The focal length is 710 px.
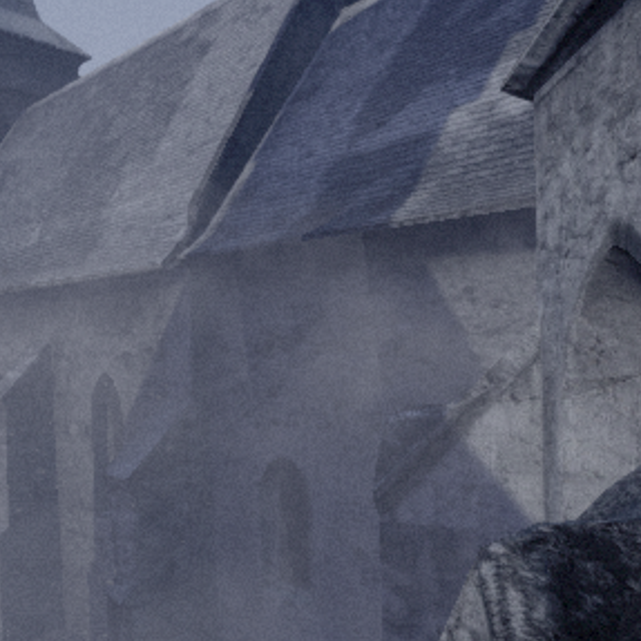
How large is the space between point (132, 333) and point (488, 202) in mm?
6522

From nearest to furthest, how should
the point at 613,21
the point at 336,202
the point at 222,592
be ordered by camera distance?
the point at 613,21
the point at 336,202
the point at 222,592

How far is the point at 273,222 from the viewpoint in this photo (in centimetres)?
1041

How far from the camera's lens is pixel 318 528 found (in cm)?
997

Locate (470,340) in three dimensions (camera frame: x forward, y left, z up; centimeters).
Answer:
(863, -161, -28)

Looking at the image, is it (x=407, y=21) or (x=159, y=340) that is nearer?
(x=159, y=340)

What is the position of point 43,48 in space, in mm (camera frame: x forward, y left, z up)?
(22808, 8926, 8633)

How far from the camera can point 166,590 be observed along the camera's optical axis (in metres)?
10.6

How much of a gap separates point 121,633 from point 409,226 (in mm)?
7141

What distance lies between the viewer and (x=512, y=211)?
27.5 ft

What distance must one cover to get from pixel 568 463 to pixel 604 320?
33.7 inches

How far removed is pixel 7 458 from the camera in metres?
12.9

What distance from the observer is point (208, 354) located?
11.4 meters

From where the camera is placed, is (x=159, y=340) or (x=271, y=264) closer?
(x=271, y=264)

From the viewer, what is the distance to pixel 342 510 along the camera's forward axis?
31.8ft

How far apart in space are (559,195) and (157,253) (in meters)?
7.76

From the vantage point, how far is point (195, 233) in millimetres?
11283

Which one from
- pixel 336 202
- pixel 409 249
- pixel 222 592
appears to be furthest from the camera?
pixel 222 592

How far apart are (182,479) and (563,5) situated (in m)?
8.63

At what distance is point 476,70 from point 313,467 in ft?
18.3

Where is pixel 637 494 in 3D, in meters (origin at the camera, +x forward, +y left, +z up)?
(2.47, -0.98, -0.57)

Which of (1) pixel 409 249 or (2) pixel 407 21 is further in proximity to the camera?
(2) pixel 407 21

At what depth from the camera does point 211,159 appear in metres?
12.3
